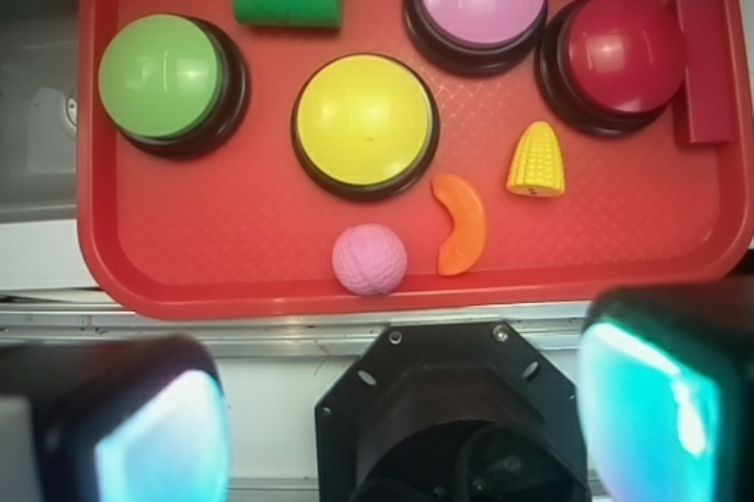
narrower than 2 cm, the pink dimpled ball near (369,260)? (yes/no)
no
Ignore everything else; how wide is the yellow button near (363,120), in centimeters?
8.2 cm
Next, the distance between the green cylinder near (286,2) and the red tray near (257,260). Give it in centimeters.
15.4 cm
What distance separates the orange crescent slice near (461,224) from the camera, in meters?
0.276 m
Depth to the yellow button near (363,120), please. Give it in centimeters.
26.1 cm
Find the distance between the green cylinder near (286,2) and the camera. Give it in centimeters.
27.5 cm
